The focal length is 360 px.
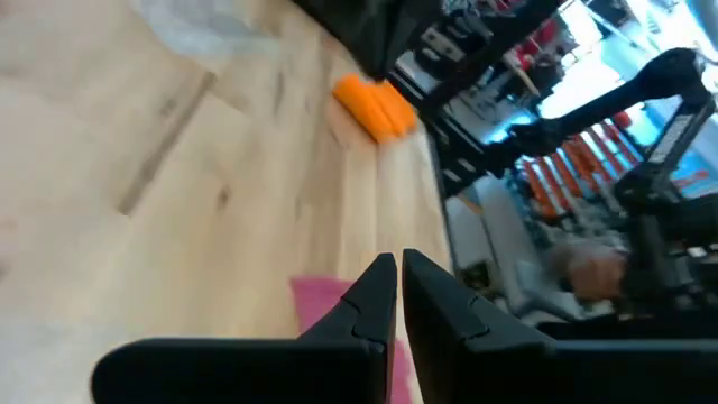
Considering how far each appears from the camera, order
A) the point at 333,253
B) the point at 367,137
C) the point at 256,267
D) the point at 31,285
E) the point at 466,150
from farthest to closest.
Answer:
1. the point at 466,150
2. the point at 367,137
3. the point at 333,253
4. the point at 256,267
5. the point at 31,285

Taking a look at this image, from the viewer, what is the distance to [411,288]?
0.289ft

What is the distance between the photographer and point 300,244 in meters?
0.32

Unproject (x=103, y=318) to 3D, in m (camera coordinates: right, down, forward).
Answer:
(-0.134, 0.059, 0.187)

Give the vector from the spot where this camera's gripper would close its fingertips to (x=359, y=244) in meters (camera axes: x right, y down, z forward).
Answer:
(-0.013, 0.022, 0.279)

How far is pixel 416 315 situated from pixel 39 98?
0.887ft

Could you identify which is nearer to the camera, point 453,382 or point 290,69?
point 453,382

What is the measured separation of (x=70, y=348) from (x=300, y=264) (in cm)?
16.5

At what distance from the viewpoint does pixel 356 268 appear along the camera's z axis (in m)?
0.36

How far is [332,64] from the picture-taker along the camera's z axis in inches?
21.10

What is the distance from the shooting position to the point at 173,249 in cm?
23.5

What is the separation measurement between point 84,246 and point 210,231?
0.08 metres

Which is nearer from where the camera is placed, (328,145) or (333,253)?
(333,253)

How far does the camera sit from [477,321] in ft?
0.21

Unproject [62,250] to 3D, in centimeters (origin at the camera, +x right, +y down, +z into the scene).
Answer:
(-15.9, 2.4, 19.0)

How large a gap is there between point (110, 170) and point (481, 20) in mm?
651

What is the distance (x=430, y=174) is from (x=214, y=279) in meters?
0.42

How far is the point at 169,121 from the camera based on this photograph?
0.29 metres

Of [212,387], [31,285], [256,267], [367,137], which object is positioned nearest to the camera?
[212,387]

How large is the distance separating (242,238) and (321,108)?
23.0cm

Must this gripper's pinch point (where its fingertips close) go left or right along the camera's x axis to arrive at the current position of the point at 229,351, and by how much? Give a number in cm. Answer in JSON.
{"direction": "left", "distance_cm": 2.3}

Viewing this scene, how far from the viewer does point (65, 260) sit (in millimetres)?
189

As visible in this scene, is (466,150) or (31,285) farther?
(466,150)

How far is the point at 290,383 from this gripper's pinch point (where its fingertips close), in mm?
76

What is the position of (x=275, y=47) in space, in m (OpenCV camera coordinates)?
(-0.106, -0.192, 0.441)

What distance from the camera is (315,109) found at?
0.44 meters

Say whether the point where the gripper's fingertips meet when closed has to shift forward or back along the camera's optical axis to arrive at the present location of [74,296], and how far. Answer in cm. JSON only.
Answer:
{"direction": "forward", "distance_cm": 7.4}
